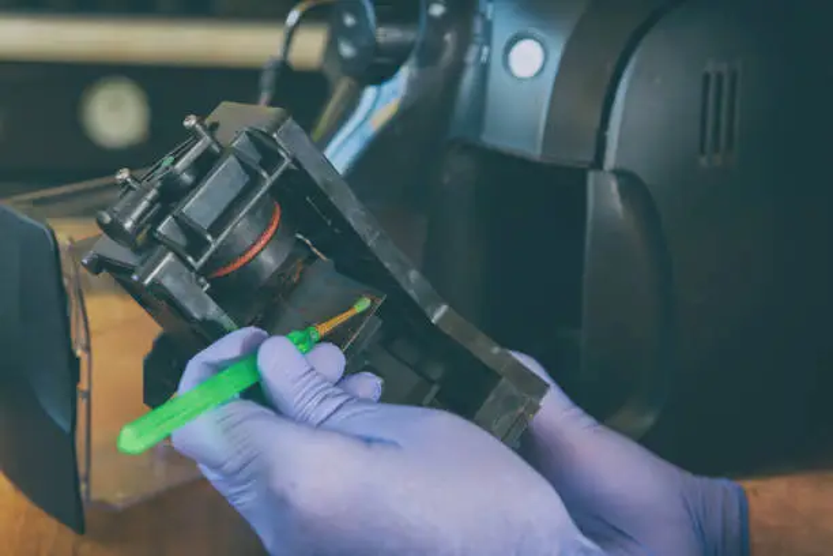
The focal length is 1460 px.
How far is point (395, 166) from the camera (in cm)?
75.6
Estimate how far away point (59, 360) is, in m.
0.67
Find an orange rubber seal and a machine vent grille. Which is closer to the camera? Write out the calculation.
Orange rubber seal: at (252, 248), depth ≈ 54.9 cm
Machine vent grille: at (719, 115), depth ≈ 69.1 cm
Depths: 54.9 < 69.1
Closer to the camera: orange rubber seal
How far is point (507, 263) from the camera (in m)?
0.76
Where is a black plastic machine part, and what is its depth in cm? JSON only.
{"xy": [291, 270], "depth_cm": 57.7}
